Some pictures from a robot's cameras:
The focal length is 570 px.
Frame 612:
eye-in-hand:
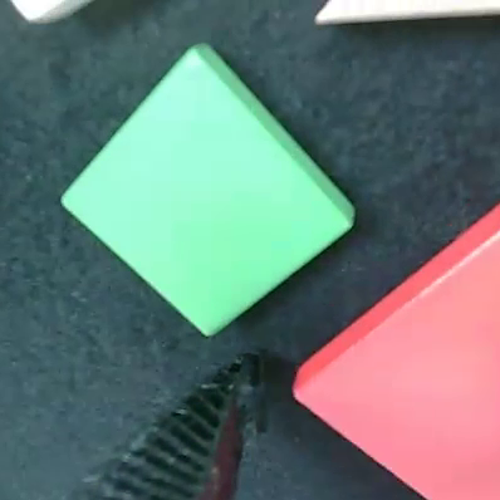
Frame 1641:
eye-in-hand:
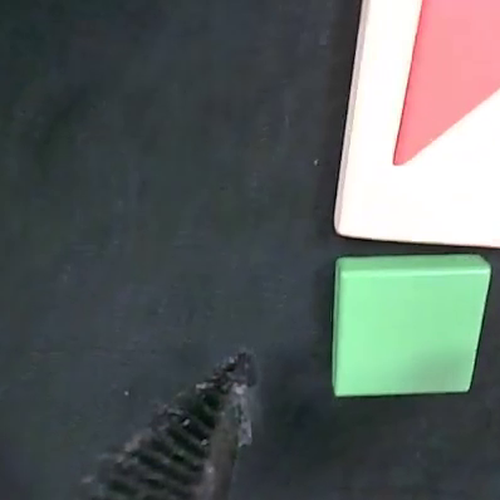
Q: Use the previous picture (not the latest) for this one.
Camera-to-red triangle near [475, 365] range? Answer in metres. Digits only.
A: 0.107
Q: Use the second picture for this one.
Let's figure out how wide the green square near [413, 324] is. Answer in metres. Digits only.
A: 0.038
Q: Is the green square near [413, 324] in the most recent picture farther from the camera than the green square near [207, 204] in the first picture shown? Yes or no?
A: yes
